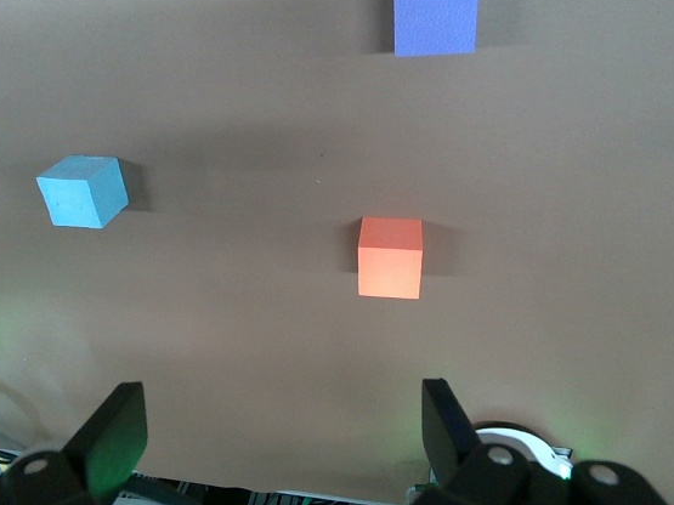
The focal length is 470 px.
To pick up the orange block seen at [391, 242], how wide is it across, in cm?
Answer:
6.2 cm
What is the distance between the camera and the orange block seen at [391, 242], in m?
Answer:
0.474 m
